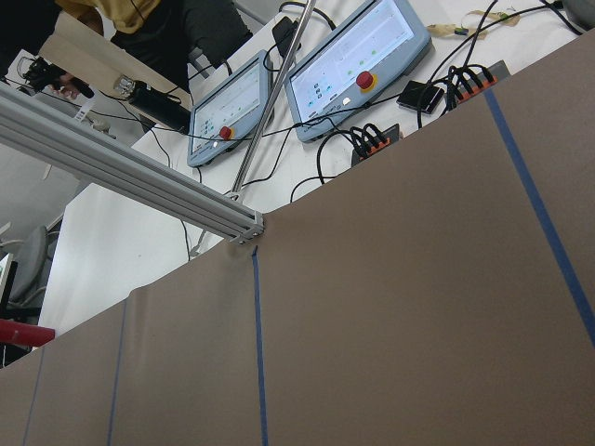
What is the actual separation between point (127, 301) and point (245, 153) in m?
0.401

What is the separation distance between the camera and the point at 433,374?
17.26 inches

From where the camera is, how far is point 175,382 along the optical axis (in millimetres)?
714

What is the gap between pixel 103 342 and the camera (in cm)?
92.4

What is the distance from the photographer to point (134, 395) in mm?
779

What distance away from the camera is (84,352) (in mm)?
967

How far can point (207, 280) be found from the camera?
2.471 feet

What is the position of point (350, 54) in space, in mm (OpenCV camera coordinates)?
(101, -322, 828)

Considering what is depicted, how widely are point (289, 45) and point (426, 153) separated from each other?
50.9cm

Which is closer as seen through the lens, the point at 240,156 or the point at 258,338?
the point at 258,338

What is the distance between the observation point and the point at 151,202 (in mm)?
592

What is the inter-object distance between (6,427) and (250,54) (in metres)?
1.174

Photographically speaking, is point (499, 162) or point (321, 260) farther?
point (321, 260)

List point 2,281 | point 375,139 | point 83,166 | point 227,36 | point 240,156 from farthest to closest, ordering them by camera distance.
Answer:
point 2,281 → point 227,36 → point 240,156 → point 375,139 → point 83,166

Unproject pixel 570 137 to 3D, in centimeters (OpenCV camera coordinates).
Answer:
(27.3, -8.5, 43.1)

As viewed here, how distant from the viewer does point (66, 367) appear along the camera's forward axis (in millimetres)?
1000

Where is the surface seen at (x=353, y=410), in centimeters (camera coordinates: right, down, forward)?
(6.2, 21.2, 48.3)

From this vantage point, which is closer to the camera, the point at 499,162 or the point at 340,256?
the point at 499,162

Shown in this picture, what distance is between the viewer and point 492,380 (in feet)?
1.315

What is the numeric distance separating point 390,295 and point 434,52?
0.449 metres

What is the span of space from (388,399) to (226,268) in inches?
14.27

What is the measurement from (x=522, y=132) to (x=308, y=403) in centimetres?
39.9

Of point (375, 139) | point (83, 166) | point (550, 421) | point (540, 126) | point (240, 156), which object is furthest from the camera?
point (240, 156)
